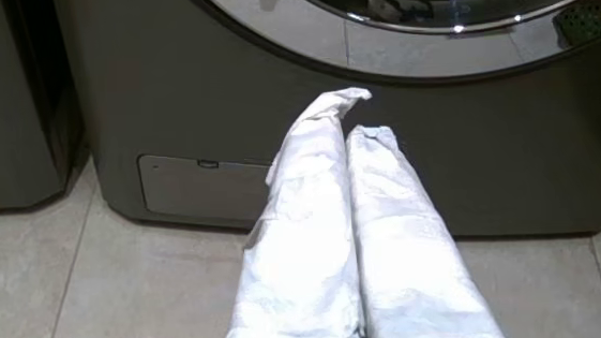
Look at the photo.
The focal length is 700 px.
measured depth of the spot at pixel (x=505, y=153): 79.0 centimeters
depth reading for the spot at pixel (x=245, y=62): 68.0 centimeters
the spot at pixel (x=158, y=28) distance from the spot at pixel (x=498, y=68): 32.6 centimeters
